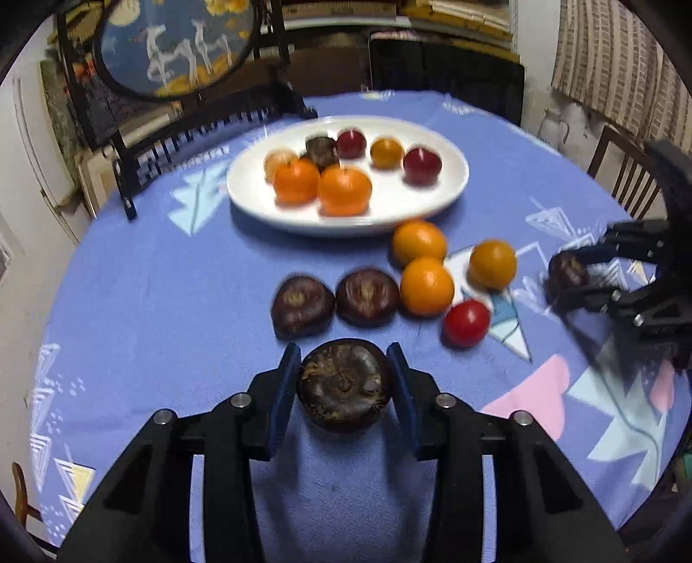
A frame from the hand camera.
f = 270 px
the tabletop near (130, 269) vs the dark brown fruit near (344, 386) farther = The tabletop.
the spot at (564, 247) camera distance = 19.9 cm.
farther of the spot at (327, 334) and the spot at (187, 134) = The spot at (187, 134).
depth to the spot at (489, 114) = 45.5 cm.
the spot at (157, 339) depth = 16.5 cm.
depth reading for the spot at (491, 260) = 15.9 cm.
Distance (the dark brown fruit near (344, 386), the tabletop near (130, 269)) = 26.5 cm.
depth of the spot at (408, 280) = 15.5 cm.
